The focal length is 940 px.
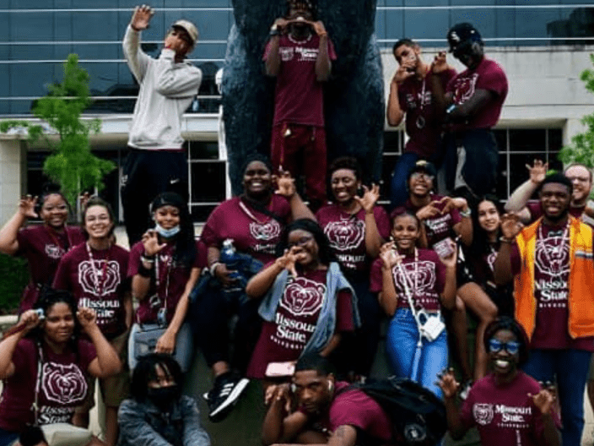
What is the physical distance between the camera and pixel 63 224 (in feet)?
19.1

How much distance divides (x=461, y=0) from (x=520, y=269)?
25881mm

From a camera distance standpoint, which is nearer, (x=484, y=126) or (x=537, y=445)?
(x=537, y=445)

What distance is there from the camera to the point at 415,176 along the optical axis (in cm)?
544

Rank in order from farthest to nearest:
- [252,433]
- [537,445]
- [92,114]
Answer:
1. [92,114]
2. [252,433]
3. [537,445]

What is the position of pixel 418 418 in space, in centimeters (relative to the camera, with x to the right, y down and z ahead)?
(52, 85, 407)

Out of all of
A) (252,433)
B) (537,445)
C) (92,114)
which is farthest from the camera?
(92,114)

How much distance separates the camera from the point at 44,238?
5784mm

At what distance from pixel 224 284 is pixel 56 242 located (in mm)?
1324

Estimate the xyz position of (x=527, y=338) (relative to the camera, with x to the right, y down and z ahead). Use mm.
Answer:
(1111, 555, 4493)

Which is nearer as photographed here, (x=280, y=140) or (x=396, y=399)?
(x=396, y=399)

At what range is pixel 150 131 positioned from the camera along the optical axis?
19.5 ft

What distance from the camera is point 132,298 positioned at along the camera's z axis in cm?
538

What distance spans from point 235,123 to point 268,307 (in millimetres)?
1742

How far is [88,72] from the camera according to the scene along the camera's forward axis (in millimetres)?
31026

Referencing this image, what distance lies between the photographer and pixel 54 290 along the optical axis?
16.1 ft

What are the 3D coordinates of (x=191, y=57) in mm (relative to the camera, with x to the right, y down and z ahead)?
(-3411, -5367, 30952)

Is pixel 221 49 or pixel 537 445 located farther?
pixel 221 49

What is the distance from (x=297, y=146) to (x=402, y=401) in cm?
211

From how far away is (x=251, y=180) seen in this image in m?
5.23

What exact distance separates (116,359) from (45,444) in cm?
51

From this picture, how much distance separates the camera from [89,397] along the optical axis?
4832mm

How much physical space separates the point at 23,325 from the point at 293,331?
1.29m
